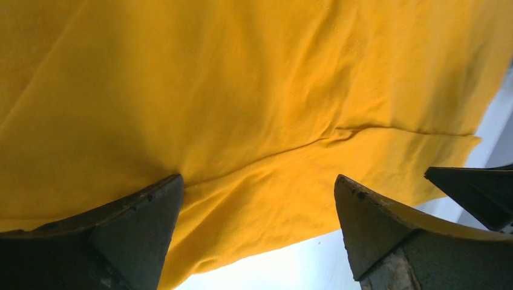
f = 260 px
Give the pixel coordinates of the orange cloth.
241,90
